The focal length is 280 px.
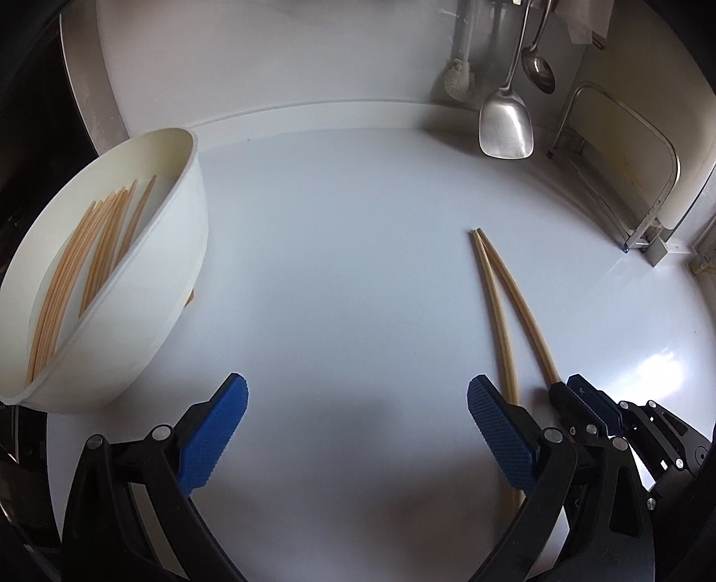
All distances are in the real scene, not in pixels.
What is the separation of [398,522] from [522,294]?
179 millimetres

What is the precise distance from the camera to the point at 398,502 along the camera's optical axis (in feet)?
0.380

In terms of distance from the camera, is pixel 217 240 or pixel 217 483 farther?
pixel 217 240

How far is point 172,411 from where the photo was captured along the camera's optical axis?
134 mm

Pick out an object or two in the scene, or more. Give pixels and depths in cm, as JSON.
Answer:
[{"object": "white bowl", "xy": [157, 287], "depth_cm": 12.4}]

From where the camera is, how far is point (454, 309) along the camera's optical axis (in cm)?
17.8

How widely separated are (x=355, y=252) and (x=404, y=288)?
1.79 inches

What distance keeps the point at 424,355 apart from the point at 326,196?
16.2 cm

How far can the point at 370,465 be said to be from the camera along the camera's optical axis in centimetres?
12.7

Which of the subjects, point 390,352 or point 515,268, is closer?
point 390,352

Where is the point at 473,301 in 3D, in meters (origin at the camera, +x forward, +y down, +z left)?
(0.182, 0.001, -0.082)

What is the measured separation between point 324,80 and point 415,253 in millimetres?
265

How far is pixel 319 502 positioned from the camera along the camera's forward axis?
115 millimetres

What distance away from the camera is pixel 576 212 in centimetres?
25.3

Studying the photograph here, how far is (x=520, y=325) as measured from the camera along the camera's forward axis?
17.2 centimetres

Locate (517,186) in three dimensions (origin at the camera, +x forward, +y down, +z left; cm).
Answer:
(26.5, -13.2, -18.8)

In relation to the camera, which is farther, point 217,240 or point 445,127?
point 445,127

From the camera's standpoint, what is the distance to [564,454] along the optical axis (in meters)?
0.052
